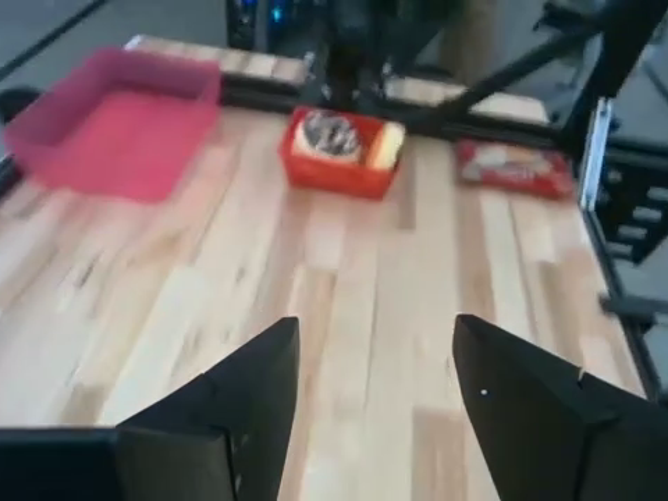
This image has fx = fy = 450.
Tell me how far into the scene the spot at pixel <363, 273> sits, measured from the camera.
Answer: 51.7 centimetres
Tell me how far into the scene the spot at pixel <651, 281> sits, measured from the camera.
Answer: 180.3 centimetres
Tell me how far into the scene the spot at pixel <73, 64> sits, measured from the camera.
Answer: 256.9 centimetres
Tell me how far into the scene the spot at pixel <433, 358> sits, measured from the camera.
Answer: 45.0 centimetres
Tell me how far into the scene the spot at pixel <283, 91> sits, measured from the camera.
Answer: 75.0 centimetres
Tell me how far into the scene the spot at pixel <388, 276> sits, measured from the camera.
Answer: 51.7 centimetres
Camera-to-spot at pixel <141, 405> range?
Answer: 39.2 centimetres
